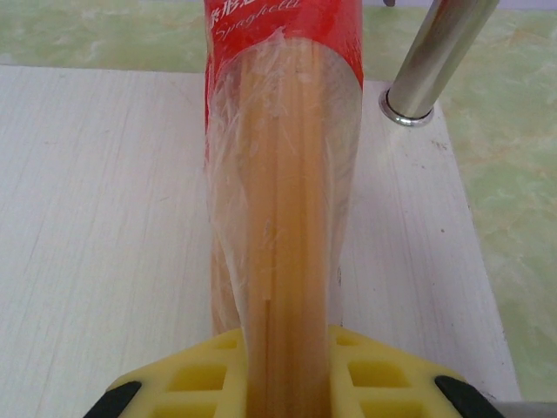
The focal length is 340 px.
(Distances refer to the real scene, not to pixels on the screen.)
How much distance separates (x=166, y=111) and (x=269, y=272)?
14.0cm

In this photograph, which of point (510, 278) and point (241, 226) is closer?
point (241, 226)

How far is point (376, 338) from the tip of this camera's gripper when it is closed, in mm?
57

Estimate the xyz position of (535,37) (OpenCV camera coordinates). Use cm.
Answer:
(25.1, -16.9, 33.1)

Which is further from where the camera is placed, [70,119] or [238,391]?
[70,119]

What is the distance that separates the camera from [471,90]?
29.3 centimetres

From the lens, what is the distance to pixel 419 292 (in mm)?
144

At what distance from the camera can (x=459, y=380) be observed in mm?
62

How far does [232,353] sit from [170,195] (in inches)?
3.94

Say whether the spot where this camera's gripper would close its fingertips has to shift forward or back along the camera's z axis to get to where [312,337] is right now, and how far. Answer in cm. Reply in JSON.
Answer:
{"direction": "back", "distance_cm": 2.5}

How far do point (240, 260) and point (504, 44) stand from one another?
377mm

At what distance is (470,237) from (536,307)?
0.334 feet

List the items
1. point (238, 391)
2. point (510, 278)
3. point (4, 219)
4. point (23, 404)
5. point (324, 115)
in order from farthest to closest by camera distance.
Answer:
point (510, 278) → point (4, 219) → point (23, 404) → point (324, 115) → point (238, 391)

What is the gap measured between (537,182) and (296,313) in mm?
270

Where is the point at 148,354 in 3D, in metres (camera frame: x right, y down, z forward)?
(-0.050, 0.055, 0.127)

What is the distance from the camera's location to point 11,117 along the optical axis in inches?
6.75

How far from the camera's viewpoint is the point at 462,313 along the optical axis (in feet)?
0.462

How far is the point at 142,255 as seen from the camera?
0.144m

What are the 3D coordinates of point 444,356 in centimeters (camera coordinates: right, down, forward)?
(6.4, 5.8, 13.2)

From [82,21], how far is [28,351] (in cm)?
29.6

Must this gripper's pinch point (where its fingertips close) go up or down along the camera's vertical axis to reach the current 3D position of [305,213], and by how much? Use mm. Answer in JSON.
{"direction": "up", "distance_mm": 36}

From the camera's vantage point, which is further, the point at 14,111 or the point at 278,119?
the point at 14,111

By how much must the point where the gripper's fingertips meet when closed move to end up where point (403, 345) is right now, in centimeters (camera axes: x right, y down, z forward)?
(4.7, 1.7, 4.1)

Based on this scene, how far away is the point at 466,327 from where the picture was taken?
138mm

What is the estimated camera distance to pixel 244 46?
0.091 m

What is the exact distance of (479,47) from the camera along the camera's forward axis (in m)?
0.320

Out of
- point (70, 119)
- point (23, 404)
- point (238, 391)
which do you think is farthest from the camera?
point (70, 119)
